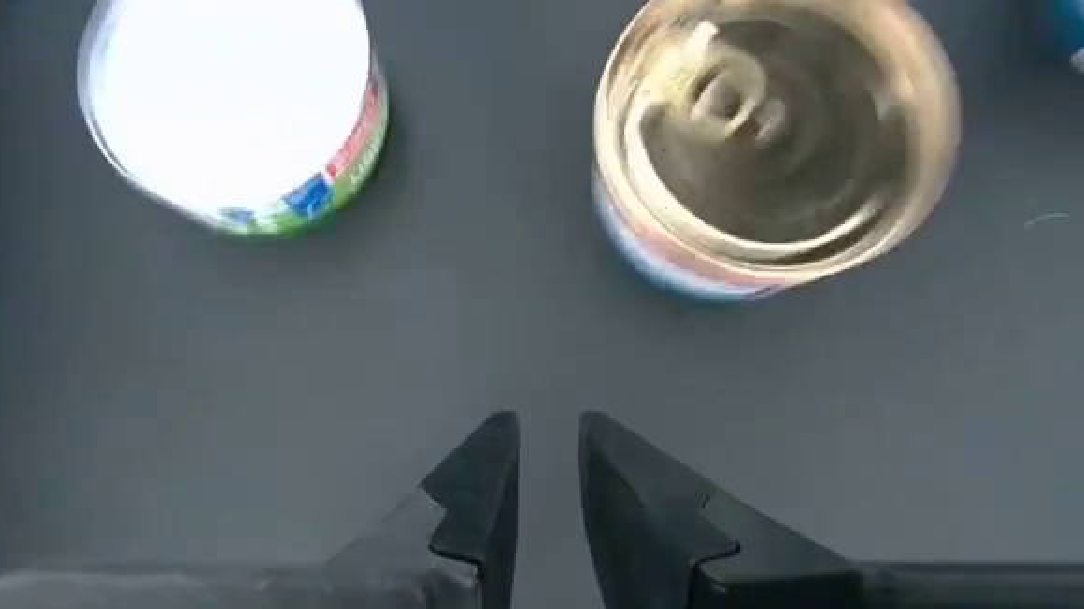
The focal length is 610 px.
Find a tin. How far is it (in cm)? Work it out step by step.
Position in the image: (778, 101)
Edge pixels: (597, 150), (955, 150)
Size in the image = 955 - 597 = 358 px
Actual size ~ 8.8 cm
Distance = focal length * actual size / size in the image = 610 * 8.8 / 358 = 15.0 cm
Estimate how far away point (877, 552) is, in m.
0.18
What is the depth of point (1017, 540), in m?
0.18
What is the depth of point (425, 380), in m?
0.20
